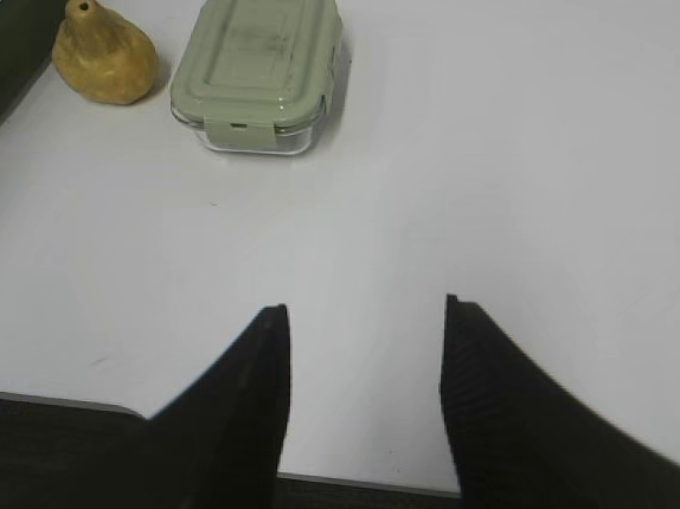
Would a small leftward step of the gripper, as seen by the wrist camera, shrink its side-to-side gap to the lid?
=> Yes
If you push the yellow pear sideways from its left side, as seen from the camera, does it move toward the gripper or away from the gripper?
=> Toward the gripper
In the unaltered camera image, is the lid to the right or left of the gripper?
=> Left
